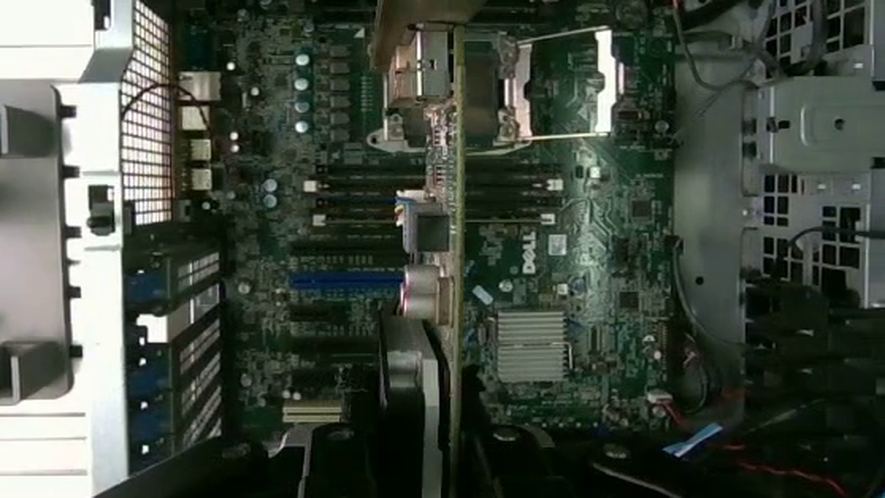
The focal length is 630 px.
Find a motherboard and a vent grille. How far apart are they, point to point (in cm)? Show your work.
Motherboard: at (311, 165), depth ≈ 39.2 cm
Vent grille: at (146, 129), depth ≈ 31.7 cm
Offset across the image ≈ 7.8 cm
Depth offset = 39.2 - 31.7 = 7.5 cm
Total distance = sqrt(offset across the image^2 + depth offset^2) = sqrt(7.8^2 + 7.5^2) = 10.8 cm
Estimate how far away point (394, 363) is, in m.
0.129
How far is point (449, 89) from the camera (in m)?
0.131
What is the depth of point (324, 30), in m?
0.390
